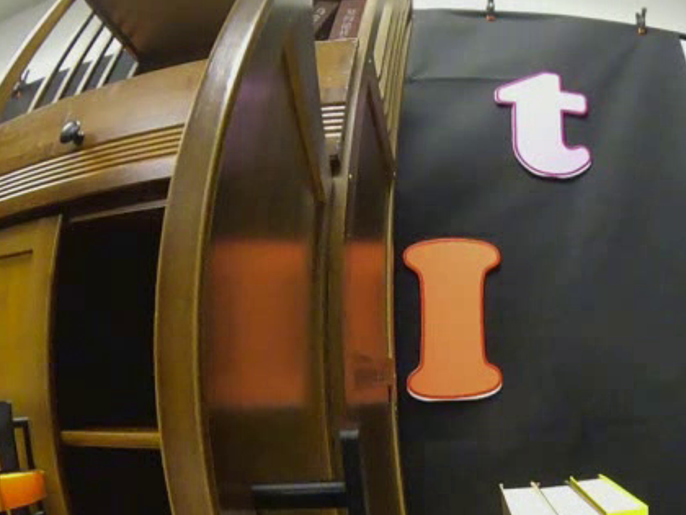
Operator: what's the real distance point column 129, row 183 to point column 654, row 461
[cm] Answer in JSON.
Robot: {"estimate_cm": 102.6}
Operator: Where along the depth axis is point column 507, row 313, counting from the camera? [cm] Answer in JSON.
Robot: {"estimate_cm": 98.1}
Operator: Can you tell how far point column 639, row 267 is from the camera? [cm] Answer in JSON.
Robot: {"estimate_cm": 94.3}
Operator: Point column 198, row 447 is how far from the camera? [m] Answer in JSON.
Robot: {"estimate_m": 0.118}
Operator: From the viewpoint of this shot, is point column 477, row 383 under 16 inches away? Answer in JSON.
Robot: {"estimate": false}
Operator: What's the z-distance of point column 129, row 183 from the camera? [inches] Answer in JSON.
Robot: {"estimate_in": 18.7}
